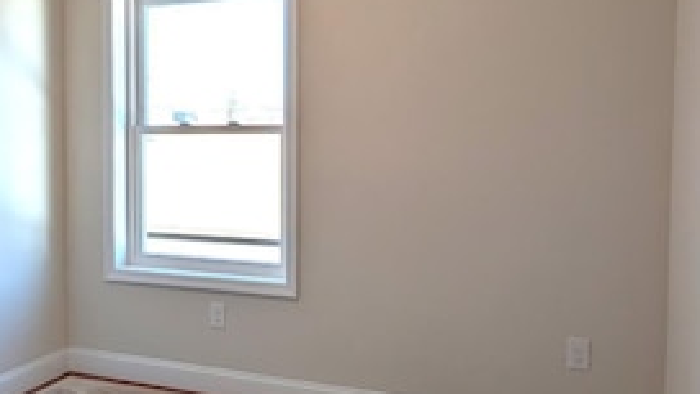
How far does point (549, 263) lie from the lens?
2697 mm

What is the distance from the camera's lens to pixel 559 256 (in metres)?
2.69

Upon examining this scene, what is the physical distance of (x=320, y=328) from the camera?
296 centimetres

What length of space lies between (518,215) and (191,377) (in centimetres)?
177

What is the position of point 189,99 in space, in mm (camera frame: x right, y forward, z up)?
(-877, 3237, 523)

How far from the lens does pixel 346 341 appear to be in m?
2.93

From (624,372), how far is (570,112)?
1.05m

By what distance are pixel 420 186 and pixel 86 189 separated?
5.88 feet

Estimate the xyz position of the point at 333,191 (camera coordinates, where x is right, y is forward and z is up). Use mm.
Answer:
(-100, 2902, 26)

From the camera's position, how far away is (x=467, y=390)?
2809 mm

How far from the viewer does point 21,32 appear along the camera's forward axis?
2912 mm

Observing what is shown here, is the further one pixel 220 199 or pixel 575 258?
pixel 220 199

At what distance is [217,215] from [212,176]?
0.68 ft

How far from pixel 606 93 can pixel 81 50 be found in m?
2.52

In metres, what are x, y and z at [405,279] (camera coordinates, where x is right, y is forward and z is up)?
(0.22, 2.85, -0.36)

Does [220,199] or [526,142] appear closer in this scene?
[526,142]

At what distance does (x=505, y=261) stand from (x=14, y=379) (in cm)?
242

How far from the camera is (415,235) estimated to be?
9.25 ft

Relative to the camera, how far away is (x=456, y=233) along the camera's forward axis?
109 inches

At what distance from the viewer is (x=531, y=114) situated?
8.74 ft

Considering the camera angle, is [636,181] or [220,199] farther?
[220,199]
